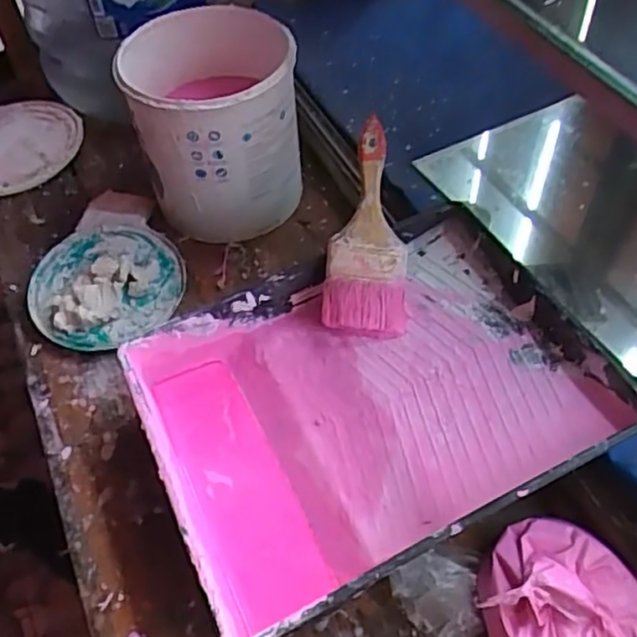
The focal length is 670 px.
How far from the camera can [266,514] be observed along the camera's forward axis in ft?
1.800

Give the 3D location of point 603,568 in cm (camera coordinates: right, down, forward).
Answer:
(21.0, 18.4, 49.3)

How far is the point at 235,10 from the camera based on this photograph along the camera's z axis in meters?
0.711

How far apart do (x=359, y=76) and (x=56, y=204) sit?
43.0cm

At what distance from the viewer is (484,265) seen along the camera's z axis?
62.6cm

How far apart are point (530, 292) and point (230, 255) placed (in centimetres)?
32.7

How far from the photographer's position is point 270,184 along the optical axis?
0.716 meters

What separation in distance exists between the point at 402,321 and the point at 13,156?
57.3 cm

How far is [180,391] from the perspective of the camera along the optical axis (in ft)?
2.076

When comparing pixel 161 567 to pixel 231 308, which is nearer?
pixel 161 567

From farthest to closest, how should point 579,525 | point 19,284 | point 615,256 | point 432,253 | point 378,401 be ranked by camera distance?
point 615,256 > point 19,284 > point 432,253 > point 378,401 > point 579,525

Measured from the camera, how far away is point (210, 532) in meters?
0.551

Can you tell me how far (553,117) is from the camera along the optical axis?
118.3 centimetres

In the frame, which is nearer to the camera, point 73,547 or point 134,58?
point 73,547

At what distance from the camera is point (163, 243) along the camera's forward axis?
0.741 m

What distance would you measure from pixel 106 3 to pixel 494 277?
0.526 meters

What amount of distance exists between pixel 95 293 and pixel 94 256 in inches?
2.59

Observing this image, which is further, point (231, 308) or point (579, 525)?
point (231, 308)

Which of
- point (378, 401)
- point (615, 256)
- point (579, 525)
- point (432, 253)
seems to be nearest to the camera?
point (579, 525)

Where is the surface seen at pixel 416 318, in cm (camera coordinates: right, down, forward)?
(9.1, 0.0, 61.6)

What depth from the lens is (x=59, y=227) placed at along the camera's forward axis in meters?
0.782

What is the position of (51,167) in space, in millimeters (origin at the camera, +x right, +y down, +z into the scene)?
(-334, -189, 837)

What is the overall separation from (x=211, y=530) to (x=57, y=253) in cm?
35.9
